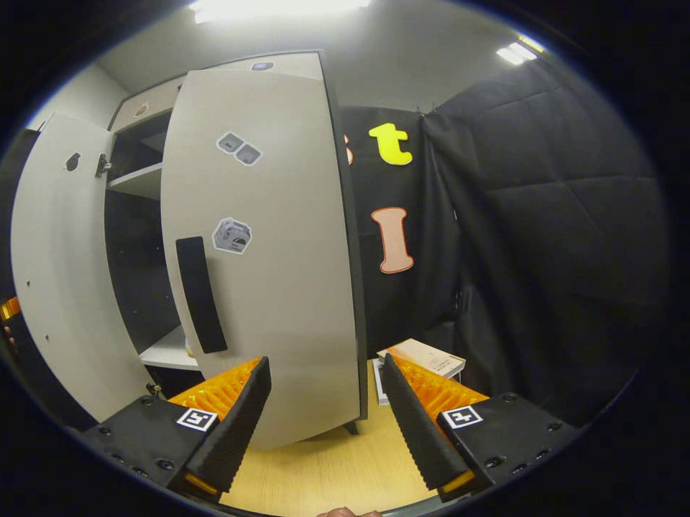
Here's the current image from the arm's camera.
From where the camera stands, is pixel (451, 192) or pixel (242, 129) closer? Answer in JSON. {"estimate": "pixel (242, 129)"}
What's the distance from my viewpoint to pixel (308, 161), in mm? Answer in JSON. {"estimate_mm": 302}
From the camera, how far is pixel (273, 350), in mm? Answer in JSON. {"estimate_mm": 291}
Which of pixel (340, 174) and pixel (268, 266) is the camera farther from? Answer in JSON. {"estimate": "pixel (340, 174)"}
how far apart pixel (273, 350) and pixel (308, 161)
Measure in mm. Answer in JSON. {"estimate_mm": 315}
Q: distance between pixel (340, 174) and pixel (278, 228), in mm? Answer in JSON. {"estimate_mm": 136}
